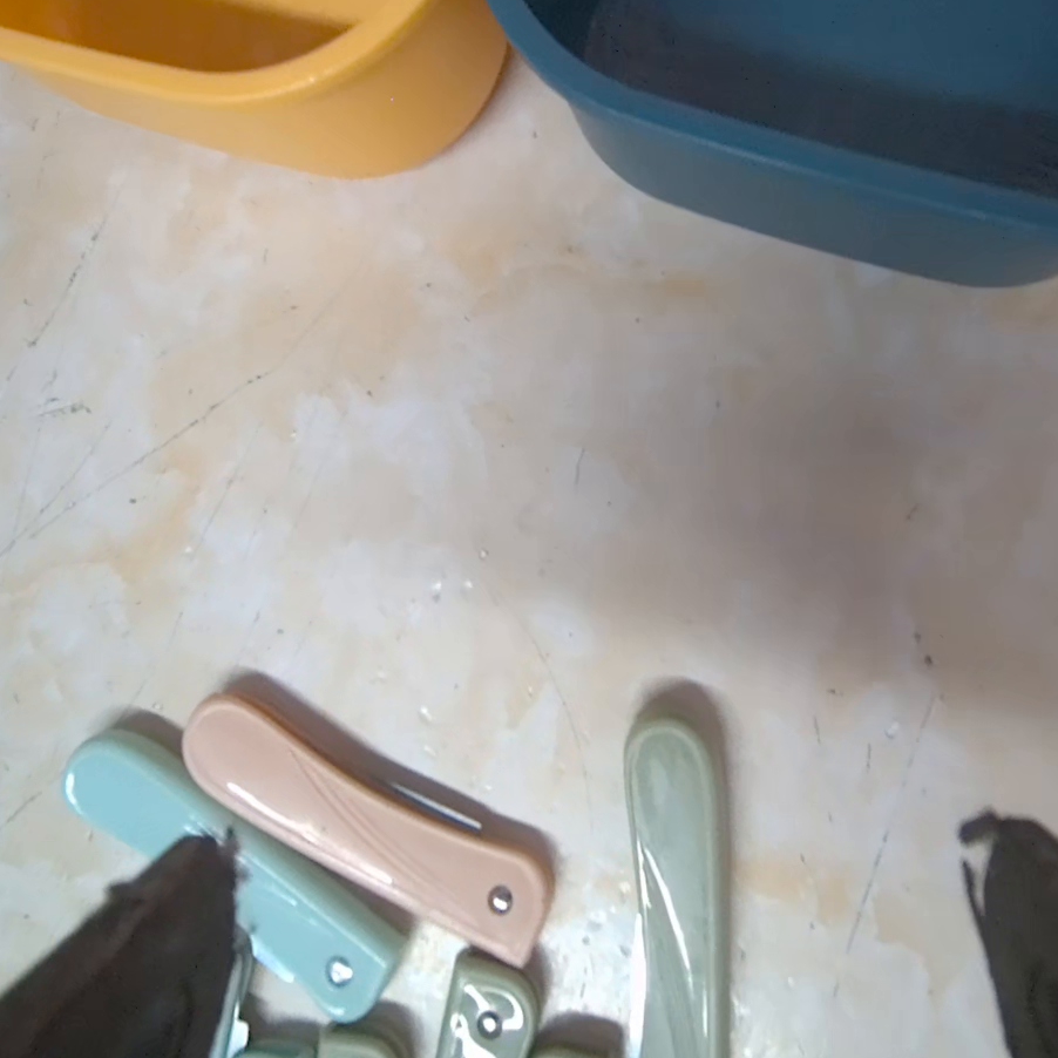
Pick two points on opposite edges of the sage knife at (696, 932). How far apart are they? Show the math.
True span ≈ 2.0 cm
Edge pixels: (642, 932), (728, 932)
Apparent span = 728 - 642 = 86 px
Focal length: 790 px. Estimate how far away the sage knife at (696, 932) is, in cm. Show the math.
Depth = focal length × true span / apparent span = 790 × 2.0 / 86 = 18.4 cm
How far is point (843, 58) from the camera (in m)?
0.203
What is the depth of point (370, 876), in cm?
19.2
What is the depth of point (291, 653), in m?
0.210
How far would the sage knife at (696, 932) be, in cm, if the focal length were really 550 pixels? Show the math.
Depth = focal length × true span / apparent span = 550 × 2.0 / 86 = 12.8 cm
